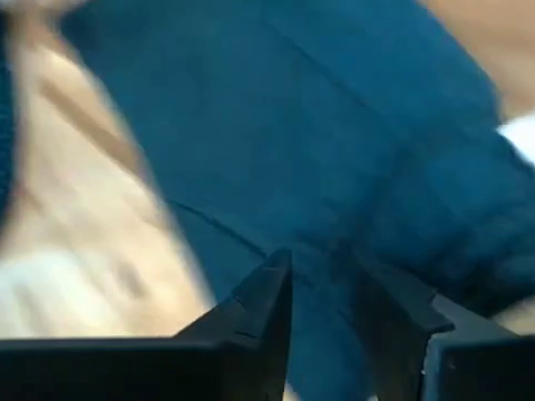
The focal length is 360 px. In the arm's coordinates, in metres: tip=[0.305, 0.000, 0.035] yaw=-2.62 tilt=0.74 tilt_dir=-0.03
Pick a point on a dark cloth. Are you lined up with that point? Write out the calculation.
Dark cloth: at (295, 146)
Where the gripper would land if lowered vertically: (382, 249)
Offset right in the image ≈ -0.041 m
Offset up in the image ≈ 0.045 m
Image right, in the arm's axes = (cos(yaw), sin(yaw)) = (cos(-2.62), sin(-2.62)) = (-0.867, -0.498)
Image up, in the arm's axes = (-sin(yaw), cos(yaw)) = (0.498, -0.867)
Move = offset right * image right + offset up * image up = -0.041 * (-0.867, -0.498) + 0.045 * (0.498, -0.867) = (0.058, -0.019) m
Target = tip + move = (0.305, 0.000) + (0.058, -0.019) = (0.363, -0.019) m
Length of the move = sqrt(0.058^2 + (-0.019)^2) = 0.061 m
Lined up (within 0.02 m)? 0.061 >= 0.02, so no
